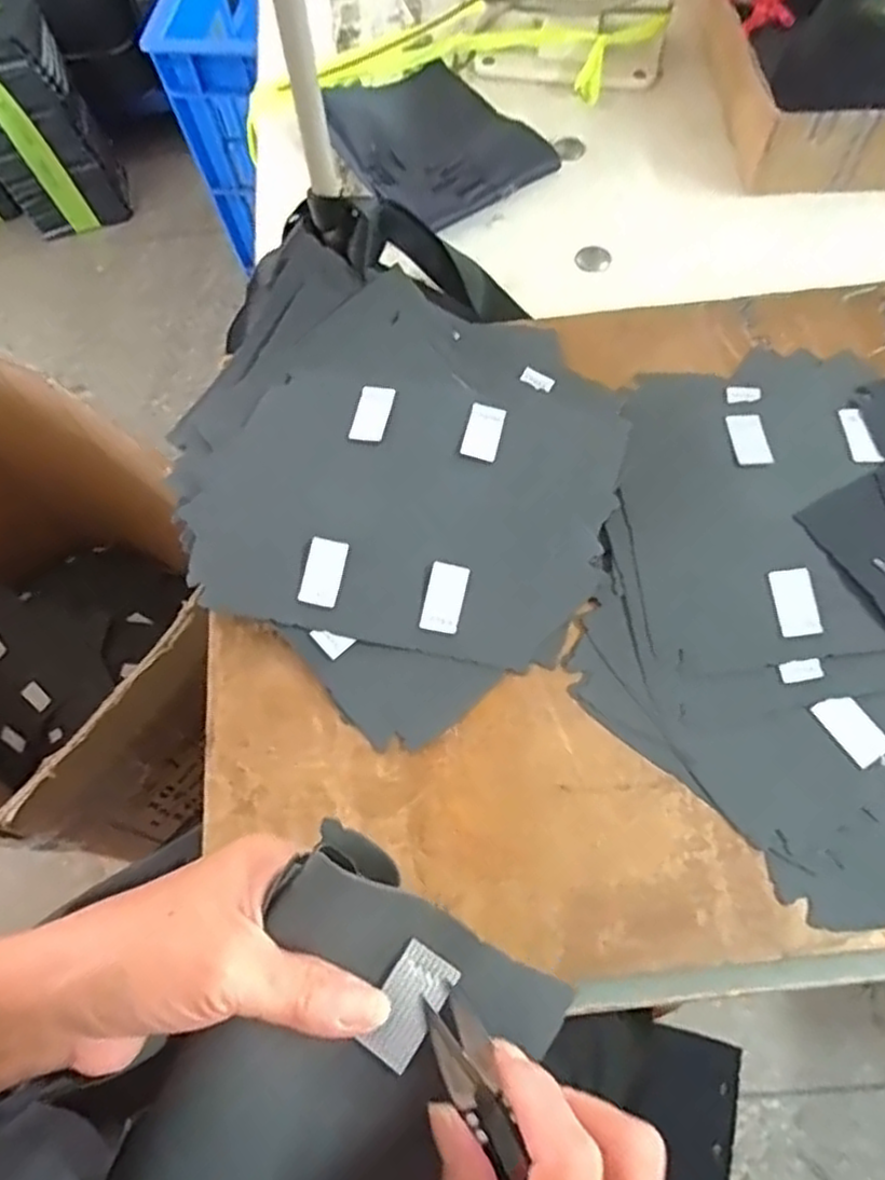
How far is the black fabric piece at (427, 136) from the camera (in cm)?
57.2
